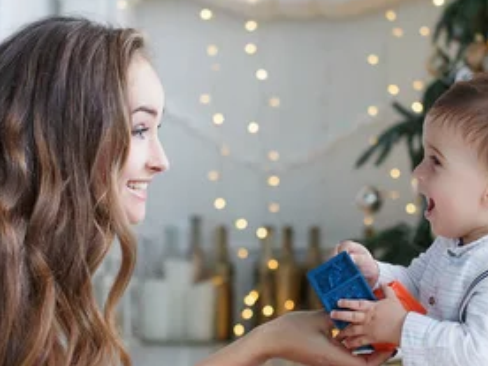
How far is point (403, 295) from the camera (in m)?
1.905
